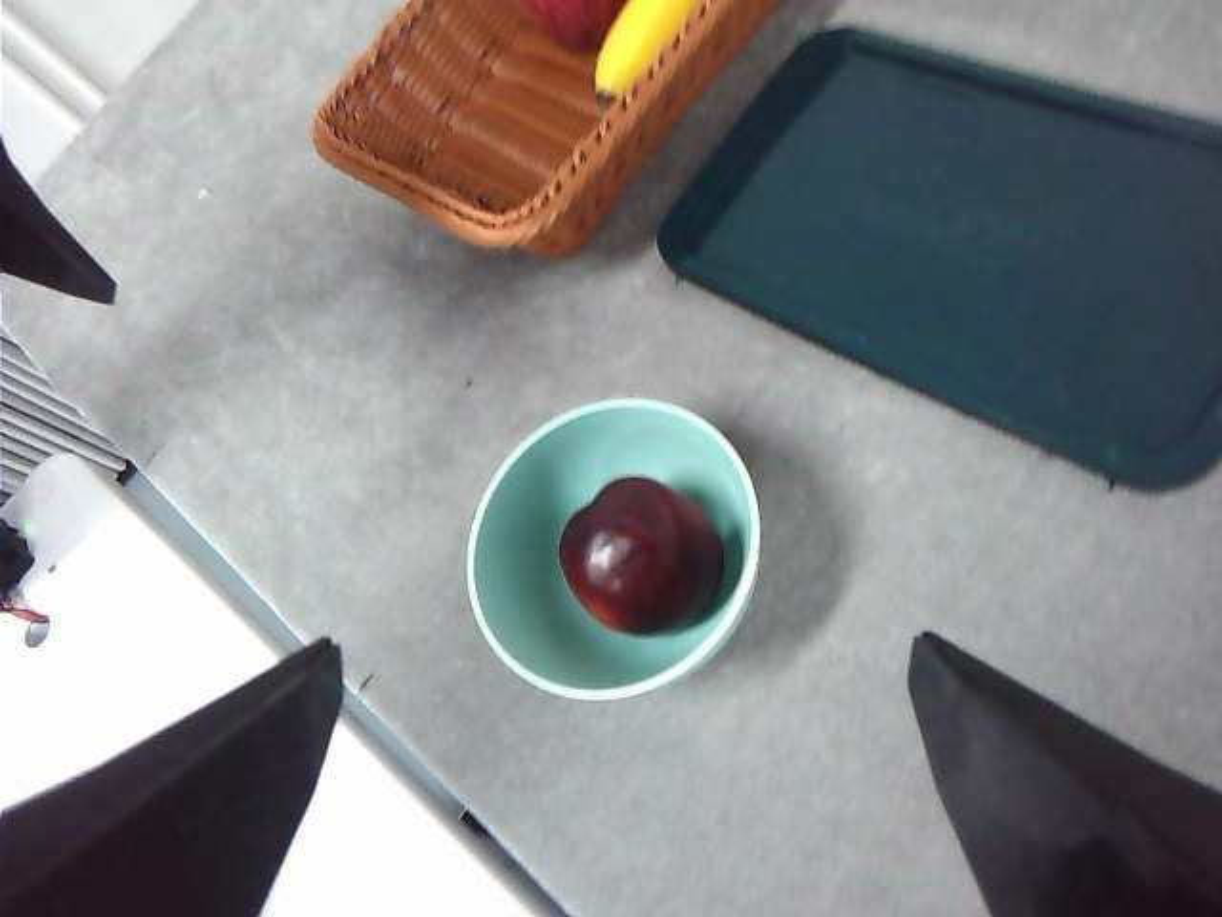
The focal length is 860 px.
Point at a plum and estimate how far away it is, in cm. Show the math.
Location: (634, 554)
Opposite edges: (593, 500), (696, 617)
Span in the image = √((696 - 593)² + (617 - 500)²) = 156 px
Actual span ≈ 6.2 cm
Distance = focal length · actual span / span in the image = 860 · 6.2 / 156 = 34.2 cm
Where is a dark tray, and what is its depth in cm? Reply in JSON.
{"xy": [955, 230], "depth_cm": 38.7}
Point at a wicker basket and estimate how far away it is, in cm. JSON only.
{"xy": [480, 134], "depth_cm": 51.7}
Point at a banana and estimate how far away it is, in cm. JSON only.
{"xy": [640, 42], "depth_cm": 43.7}
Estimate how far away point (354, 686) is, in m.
0.406
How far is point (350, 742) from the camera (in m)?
0.399
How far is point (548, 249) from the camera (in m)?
0.452
